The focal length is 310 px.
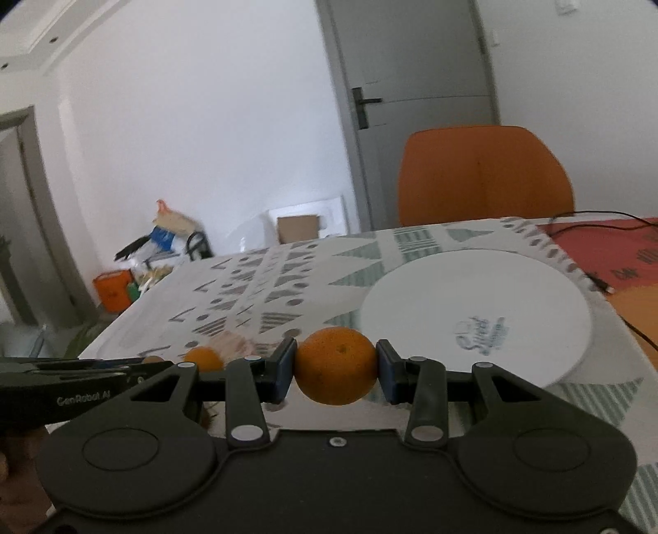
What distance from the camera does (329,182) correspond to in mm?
1711

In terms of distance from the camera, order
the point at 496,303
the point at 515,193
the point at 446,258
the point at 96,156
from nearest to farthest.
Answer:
the point at 496,303
the point at 446,258
the point at 515,193
the point at 96,156

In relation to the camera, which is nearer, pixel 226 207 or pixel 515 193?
pixel 515 193

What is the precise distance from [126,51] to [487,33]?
92.92 inches

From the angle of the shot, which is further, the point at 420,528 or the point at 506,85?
the point at 506,85

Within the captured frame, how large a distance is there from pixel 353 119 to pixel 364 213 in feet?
1.80

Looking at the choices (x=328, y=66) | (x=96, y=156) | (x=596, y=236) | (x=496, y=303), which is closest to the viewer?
(x=496, y=303)

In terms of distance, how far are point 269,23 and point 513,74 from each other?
1.35 metres

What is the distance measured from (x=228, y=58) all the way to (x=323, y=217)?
1.17 metres

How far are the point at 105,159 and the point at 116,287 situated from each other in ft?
3.40

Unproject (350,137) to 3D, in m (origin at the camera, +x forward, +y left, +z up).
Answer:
(1.573, -0.068, 0.737)

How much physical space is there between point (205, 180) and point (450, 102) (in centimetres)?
154.5

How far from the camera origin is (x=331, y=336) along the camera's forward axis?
0.12 m

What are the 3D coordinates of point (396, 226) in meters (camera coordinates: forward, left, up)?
(1.771, -0.341, 0.269)

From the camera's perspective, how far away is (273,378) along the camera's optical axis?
94mm

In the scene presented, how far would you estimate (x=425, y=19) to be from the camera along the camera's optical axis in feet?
3.97

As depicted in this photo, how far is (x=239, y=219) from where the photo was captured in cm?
186.8

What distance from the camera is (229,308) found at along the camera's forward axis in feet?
1.25

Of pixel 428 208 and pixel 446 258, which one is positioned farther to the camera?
pixel 428 208

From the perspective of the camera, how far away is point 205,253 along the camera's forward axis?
6.286 ft

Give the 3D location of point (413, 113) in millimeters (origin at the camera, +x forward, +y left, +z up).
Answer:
(1480, -410, 859)

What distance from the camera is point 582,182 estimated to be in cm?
82.9

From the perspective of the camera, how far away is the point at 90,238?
6.793 feet
